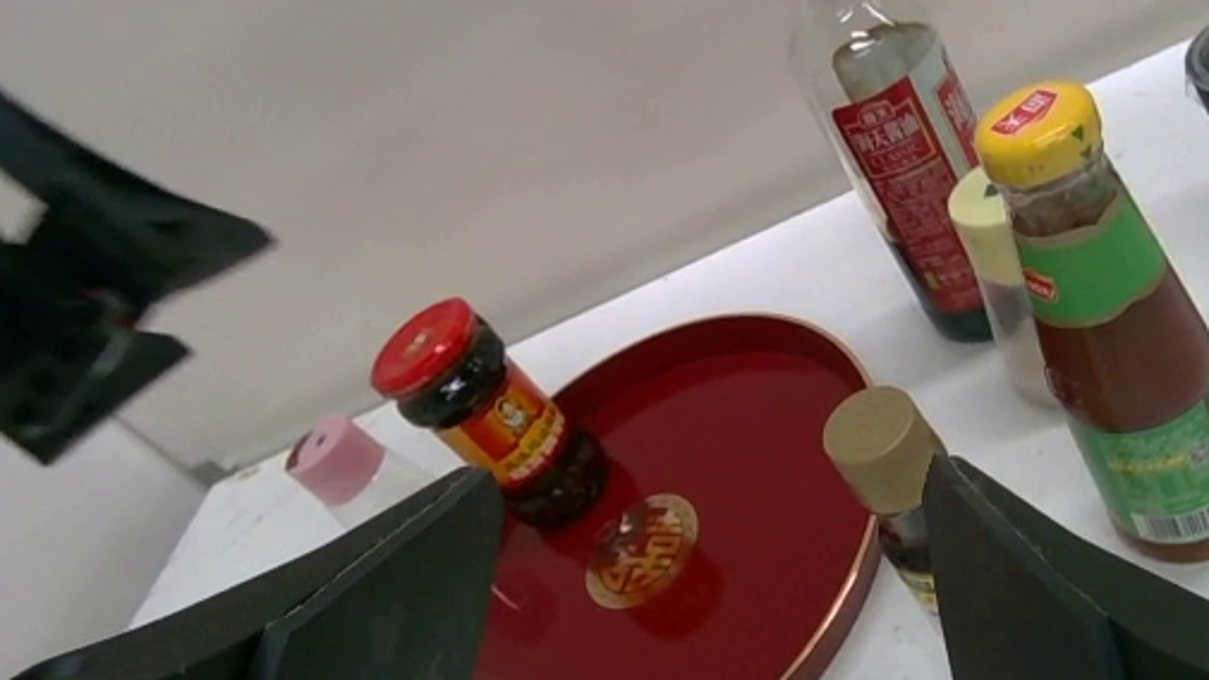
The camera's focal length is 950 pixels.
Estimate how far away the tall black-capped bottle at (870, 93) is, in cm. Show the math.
Real span ≈ 6.0 cm
Edge pixels: (818, 120), (947, 56)
Span in pixels = √((947 − 818)² + (120 − 56)²) = 144 px
Distance from the camera = focal length × real span / span in pixels = 950 × 6.0 / 144 = 39.6 cm
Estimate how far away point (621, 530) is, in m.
0.523
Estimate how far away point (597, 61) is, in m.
0.625
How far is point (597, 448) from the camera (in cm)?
56.3
